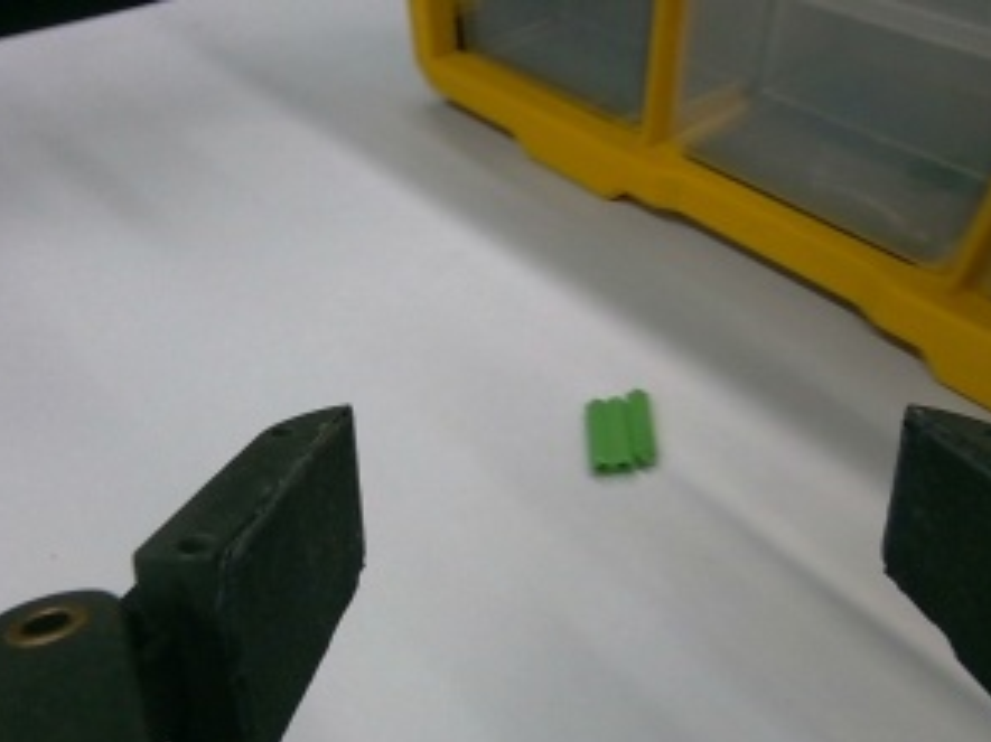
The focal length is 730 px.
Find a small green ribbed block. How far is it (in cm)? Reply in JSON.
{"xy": [616, 418], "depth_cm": 21.2}
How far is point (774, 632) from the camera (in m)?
0.170
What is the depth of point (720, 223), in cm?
26.3
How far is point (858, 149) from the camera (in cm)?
22.3
